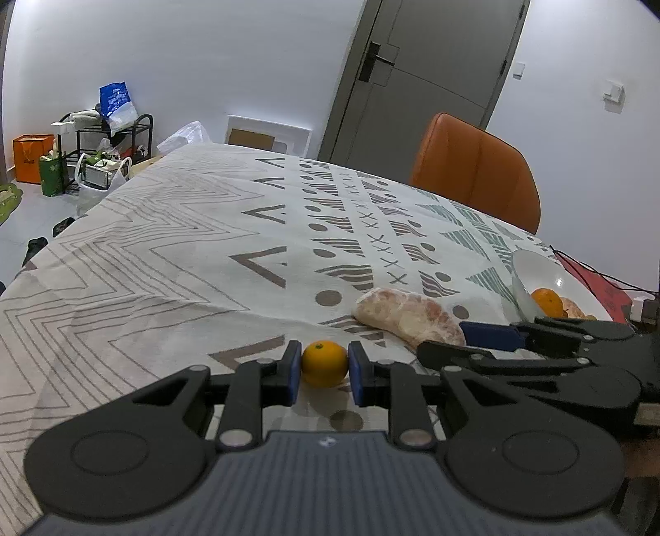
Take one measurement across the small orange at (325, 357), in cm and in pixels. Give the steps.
Actual size ≈ 2.2 cm
Edges: (325, 340), (325, 387)
Size in the image = 387 - 340 = 47 px
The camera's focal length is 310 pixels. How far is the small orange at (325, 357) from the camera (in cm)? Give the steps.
Depth = focal length · actual size / size in the image = 310 · 2.2 / 47 = 14.5 cm
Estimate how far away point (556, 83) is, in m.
0.904
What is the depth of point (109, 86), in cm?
107.8
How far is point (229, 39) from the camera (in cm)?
117.1
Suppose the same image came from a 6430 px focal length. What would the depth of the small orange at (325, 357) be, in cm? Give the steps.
Depth = focal length · actual size / size in the image = 6430 · 2.2 / 47 = 301.0 cm
